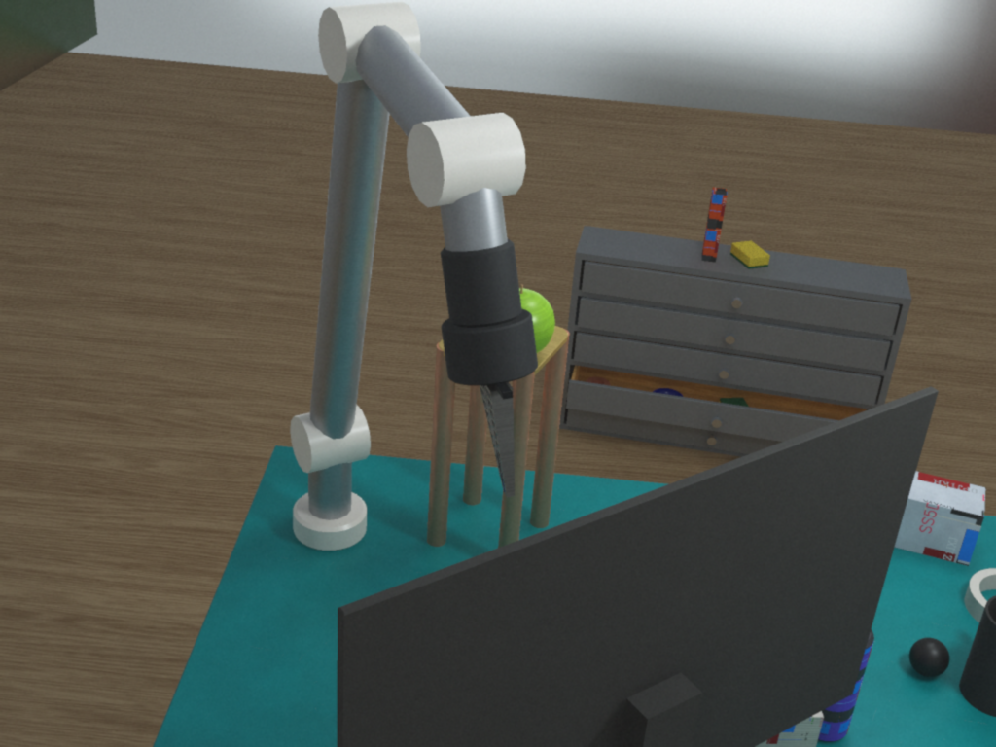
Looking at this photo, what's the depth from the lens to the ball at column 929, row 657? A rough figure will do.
~5 feet
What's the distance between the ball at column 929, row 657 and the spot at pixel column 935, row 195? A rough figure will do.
~13 feet
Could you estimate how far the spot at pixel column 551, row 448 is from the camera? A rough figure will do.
~5 feet
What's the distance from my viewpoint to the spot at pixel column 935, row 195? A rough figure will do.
~17 feet
